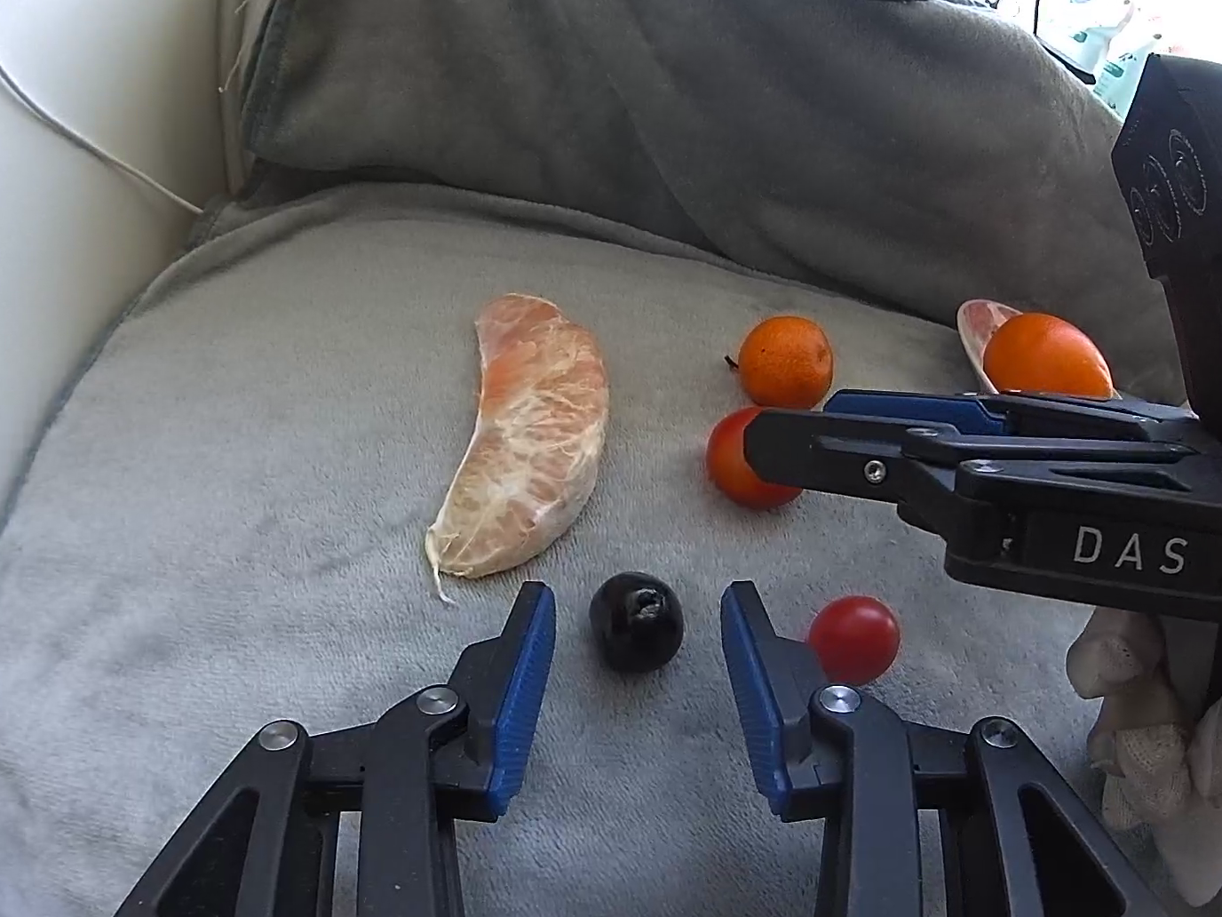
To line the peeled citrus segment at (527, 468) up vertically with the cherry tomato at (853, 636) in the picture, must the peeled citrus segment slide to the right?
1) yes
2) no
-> 1
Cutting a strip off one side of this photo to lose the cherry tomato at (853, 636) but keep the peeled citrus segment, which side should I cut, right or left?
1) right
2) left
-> 1
